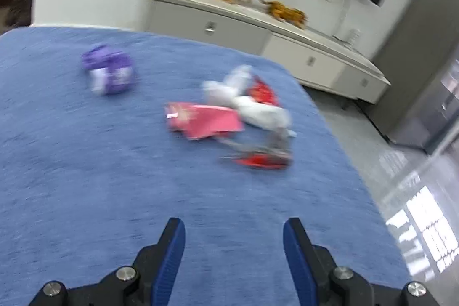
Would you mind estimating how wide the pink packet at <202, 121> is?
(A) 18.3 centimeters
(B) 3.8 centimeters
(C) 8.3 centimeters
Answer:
B
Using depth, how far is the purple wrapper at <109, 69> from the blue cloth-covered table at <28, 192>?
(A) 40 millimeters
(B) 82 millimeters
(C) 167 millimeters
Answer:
C
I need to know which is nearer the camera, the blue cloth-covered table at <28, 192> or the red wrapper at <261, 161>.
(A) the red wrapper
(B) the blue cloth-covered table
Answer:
B
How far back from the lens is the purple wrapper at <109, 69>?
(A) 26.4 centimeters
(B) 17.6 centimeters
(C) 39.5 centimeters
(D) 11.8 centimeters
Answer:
A
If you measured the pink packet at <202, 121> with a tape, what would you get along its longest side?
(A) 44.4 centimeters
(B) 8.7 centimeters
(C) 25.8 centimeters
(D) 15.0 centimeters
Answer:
B
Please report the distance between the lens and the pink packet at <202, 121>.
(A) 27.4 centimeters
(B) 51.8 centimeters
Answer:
A
